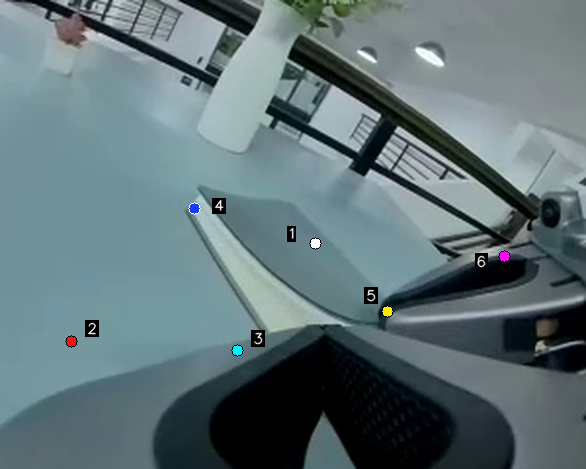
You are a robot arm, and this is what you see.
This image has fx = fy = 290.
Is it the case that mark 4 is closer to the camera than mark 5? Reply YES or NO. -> NO
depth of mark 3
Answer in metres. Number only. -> 0.093
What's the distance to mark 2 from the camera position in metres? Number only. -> 0.132
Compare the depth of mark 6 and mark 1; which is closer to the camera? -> mark 6
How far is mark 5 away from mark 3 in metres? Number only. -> 0.101
